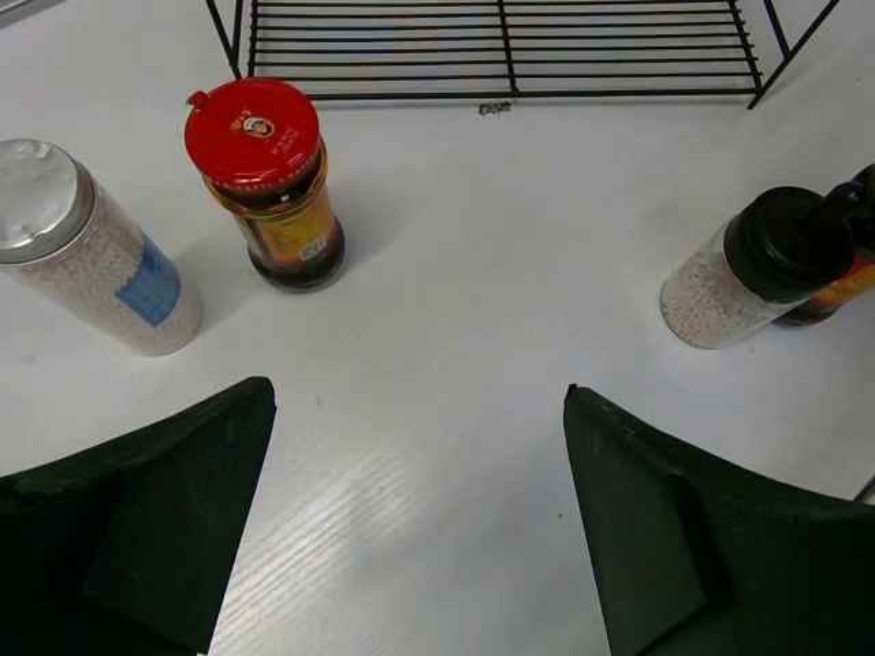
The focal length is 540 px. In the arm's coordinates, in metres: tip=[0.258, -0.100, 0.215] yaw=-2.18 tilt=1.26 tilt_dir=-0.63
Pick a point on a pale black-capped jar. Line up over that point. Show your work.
Pale black-capped jar: at (759, 267)
Where the gripper would land: (414, 480)
Error right in the picture ~ 0.186 m
Error up in the picture ~ 0.102 m
Picture right, in the arm's axes = (cos(yaw), sin(yaw)) = (cos(-2.18), sin(-2.18)) = (-0.572, -0.820)
Picture up, in the arm's axes = (-sin(yaw), cos(yaw)) = (0.820, -0.572)
Move = error right * picture right + error up * picture up = 0.186 * (-0.572, -0.820) + 0.102 * (0.820, -0.572) = (-0.023, -0.211) m
Target = tip + move = (0.258, -0.100) + (-0.023, -0.211) = (0.235, -0.311) m
Length of the move = sqrt((-0.023)**2 + (-0.211)**2) = 0.212 m
Lined up already (within 0.02 m)? 0.212 >= 0.02, so no
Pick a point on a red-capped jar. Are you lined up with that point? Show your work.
Red-capped jar: at (265, 185)
Where the gripper would land: (414, 480)
Error right in the picture ~ -0.074 m
Error up in the picture ~ 0.122 m
Picture right, in the arm's axes = (cos(yaw), sin(yaw)) = (cos(-2.18), sin(-2.18)) = (-0.572, -0.820)
Picture up, in the arm's axes = (-sin(yaw), cos(yaw)) = (0.820, -0.572)
Move = error right * picture right + error up * picture up = -0.074 * (-0.572, -0.820) + 0.122 * (0.820, -0.572) = (0.142, -0.009) m
Target = tip + move = (0.258, -0.100) + (0.142, -0.009) = (0.400, -0.109) m
Length of the move = sqrt(0.142**2 + (-0.009)**2) = 0.142 m
Lined up (within 0.02 m)? 0.142 >= 0.02, so no
